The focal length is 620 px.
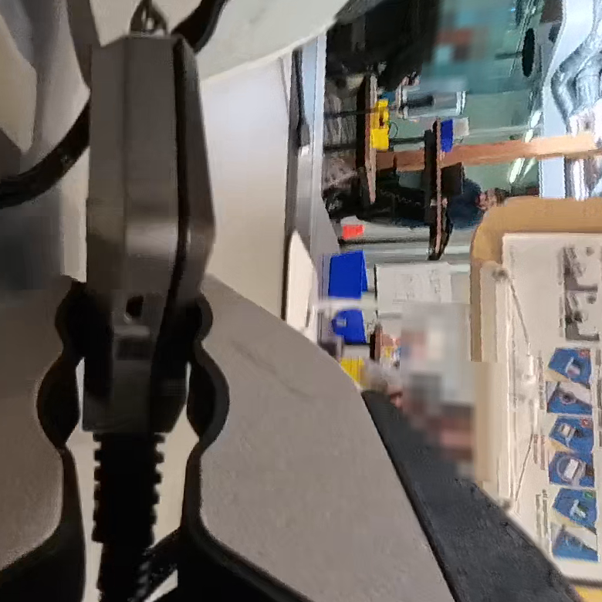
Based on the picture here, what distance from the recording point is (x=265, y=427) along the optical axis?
8.9 cm

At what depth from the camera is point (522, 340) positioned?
1.947 ft

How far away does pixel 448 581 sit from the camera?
72mm

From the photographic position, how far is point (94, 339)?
0.348 feet

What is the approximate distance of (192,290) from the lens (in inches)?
3.76

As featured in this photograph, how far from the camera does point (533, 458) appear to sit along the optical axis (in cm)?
57.5

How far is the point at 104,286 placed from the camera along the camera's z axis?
9.2cm
